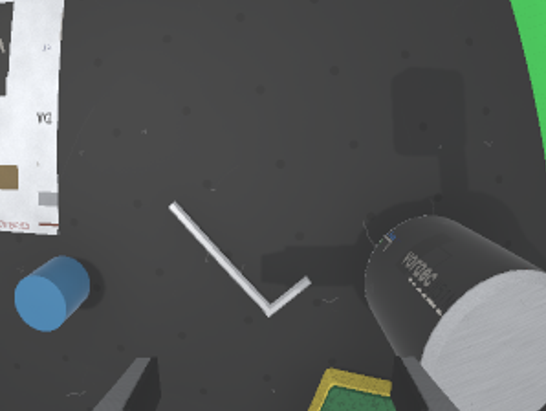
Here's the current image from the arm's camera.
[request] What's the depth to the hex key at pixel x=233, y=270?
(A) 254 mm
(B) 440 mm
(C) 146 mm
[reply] (A)
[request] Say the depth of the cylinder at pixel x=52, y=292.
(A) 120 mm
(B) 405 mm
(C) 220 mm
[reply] (C)
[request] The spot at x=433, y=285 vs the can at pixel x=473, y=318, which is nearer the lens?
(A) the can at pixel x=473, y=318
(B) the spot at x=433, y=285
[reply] (A)
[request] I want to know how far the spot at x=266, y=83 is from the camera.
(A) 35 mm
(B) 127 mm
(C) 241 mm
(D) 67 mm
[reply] (C)
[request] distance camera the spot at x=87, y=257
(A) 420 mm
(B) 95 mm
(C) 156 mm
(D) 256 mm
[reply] (D)
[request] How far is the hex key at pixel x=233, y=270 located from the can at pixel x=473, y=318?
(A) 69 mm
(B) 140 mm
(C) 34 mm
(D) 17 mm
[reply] (B)
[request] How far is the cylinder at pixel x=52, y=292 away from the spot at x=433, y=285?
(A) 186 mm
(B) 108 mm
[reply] (A)
